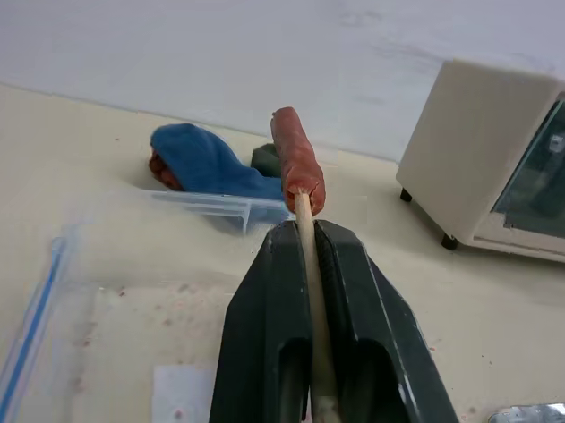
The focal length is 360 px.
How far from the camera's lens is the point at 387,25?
22.27 inches

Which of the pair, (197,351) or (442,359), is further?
(442,359)

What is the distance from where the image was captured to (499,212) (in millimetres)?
354

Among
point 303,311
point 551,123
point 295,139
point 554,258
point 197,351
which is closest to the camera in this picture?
point 303,311

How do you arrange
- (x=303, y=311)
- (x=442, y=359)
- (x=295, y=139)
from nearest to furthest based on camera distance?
(x=303, y=311) < (x=295, y=139) < (x=442, y=359)

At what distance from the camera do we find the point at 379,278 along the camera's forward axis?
71 millimetres

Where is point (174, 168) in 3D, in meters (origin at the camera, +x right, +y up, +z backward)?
(-0.112, 0.044, -0.363)

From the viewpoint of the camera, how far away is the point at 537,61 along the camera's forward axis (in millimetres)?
618

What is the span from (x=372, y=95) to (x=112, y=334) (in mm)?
559

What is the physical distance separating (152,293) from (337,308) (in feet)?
0.648

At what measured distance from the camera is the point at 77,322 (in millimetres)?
198

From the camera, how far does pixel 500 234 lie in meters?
0.366

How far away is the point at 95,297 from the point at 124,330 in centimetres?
3.3

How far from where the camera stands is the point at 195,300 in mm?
239

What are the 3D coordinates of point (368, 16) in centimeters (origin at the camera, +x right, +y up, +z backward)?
(13.5, 30.9, -55.7)

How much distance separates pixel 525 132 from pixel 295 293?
337 mm

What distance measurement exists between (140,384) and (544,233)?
1.320 ft

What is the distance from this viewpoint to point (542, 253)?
380 millimetres

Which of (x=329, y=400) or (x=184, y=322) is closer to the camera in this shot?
(x=329, y=400)

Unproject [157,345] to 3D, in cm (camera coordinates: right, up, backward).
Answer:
(-7.2, -7.7, -20.1)

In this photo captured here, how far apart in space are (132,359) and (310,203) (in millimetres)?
145

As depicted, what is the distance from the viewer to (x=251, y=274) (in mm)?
74

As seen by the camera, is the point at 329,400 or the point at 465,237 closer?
the point at 329,400
